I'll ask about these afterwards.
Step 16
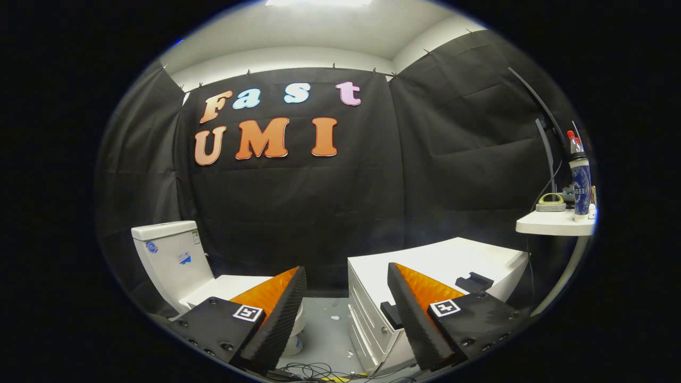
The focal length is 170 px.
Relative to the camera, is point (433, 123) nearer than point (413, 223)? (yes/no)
yes
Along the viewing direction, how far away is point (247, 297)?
approximately 0.085 metres
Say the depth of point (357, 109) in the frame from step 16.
approximately 1.210 metres
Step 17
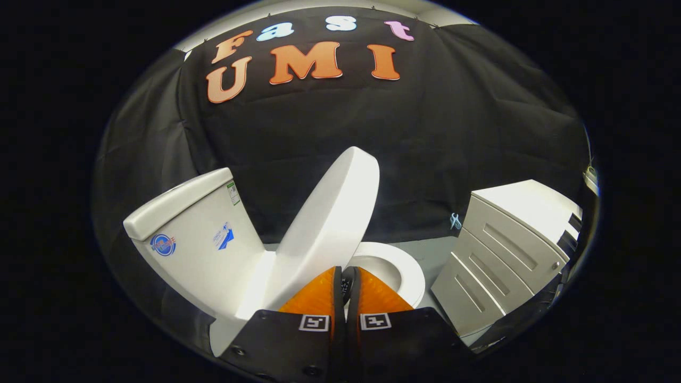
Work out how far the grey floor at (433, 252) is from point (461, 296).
approximately 0.466 metres
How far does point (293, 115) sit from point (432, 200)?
approximately 1.077 metres
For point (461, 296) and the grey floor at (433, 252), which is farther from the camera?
the grey floor at (433, 252)
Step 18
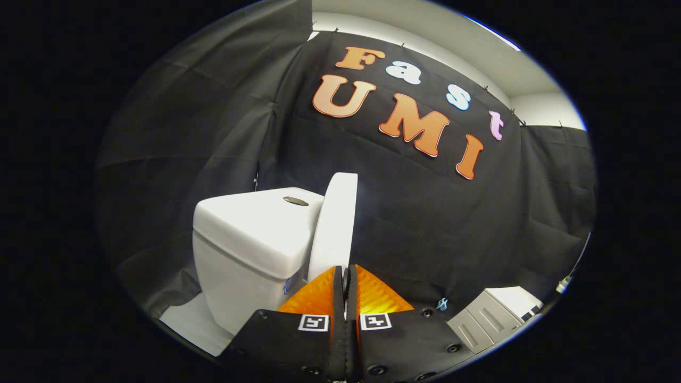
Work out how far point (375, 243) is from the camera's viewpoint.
approximately 1.029 metres
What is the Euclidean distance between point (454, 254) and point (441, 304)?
approximately 0.593 metres
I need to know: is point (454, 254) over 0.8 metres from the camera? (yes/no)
yes
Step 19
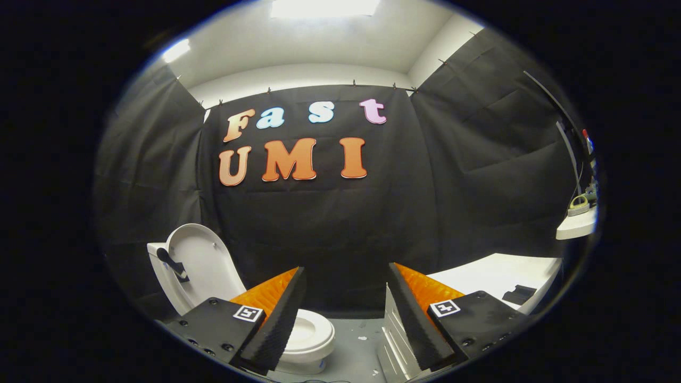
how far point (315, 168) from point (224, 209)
approximately 0.829 metres
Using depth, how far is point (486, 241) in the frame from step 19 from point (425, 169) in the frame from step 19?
approximately 0.723 metres
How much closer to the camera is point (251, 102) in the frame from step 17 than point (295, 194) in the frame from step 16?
0.411 metres
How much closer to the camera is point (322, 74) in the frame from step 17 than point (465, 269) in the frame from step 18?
0.313 metres
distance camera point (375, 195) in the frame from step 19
approximately 1.159 metres
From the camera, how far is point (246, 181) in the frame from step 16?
approximately 1.097 metres
